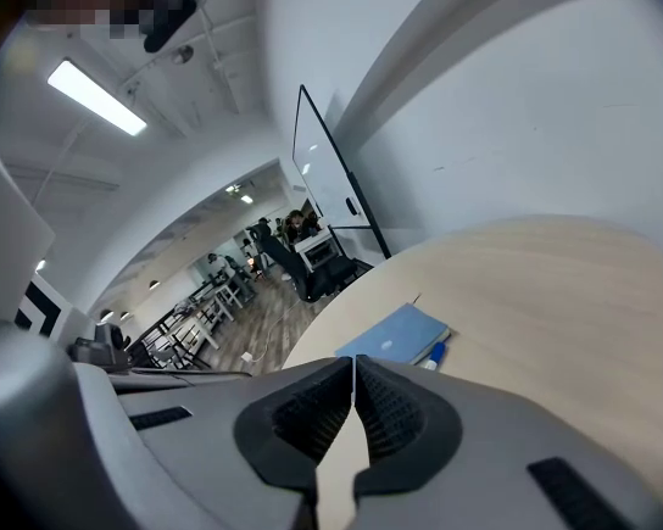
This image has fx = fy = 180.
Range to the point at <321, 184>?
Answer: 152.4 cm or so.
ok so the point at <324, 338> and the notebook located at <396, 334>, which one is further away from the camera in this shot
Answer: The farther one is the point at <324, 338>.
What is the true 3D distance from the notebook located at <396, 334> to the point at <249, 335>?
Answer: That's roughly 308.6 cm.
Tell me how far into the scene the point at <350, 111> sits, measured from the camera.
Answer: I'd estimate 90.7 cm.
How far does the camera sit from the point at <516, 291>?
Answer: The camera is 25.7 cm from the point at <516, 291>.
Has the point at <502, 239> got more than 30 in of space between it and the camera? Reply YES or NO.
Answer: NO.
